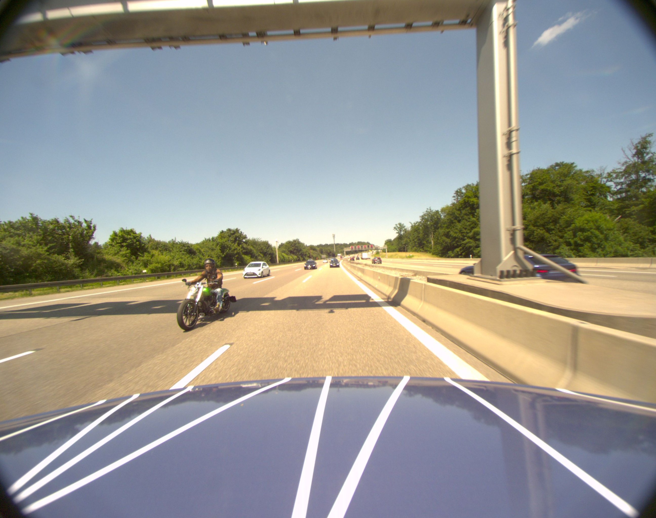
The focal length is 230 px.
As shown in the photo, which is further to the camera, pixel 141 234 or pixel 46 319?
pixel 141 234

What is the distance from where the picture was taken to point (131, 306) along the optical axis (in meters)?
9.28

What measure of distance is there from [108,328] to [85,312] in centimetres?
375

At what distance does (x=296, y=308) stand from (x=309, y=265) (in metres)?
28.3

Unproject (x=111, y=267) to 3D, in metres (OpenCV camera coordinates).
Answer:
(-23.16, 0.63, 24.53)

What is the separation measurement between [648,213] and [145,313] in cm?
7935

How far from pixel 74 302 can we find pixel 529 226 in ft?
206

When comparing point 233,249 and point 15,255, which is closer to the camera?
point 15,255

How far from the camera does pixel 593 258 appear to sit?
6.29 meters

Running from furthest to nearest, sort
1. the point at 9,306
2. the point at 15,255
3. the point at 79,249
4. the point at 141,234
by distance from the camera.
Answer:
the point at 141,234, the point at 79,249, the point at 15,255, the point at 9,306

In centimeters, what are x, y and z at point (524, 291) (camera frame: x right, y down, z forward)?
(332, 51, 393)

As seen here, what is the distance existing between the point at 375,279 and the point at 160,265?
95.6 feet

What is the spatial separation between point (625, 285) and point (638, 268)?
0.46 m

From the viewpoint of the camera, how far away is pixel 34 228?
1895 cm

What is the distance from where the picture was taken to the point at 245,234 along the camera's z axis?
63.8 metres

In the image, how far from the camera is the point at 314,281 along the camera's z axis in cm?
1746

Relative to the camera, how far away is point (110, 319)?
716cm

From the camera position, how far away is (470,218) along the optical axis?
7214 cm

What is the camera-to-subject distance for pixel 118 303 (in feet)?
32.5

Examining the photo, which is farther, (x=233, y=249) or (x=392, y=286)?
(x=233, y=249)

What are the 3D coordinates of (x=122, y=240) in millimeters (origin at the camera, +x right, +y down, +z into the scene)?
(-25274, -2564, 28111)

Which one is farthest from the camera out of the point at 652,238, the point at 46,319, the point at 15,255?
the point at 652,238

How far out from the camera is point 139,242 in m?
29.9
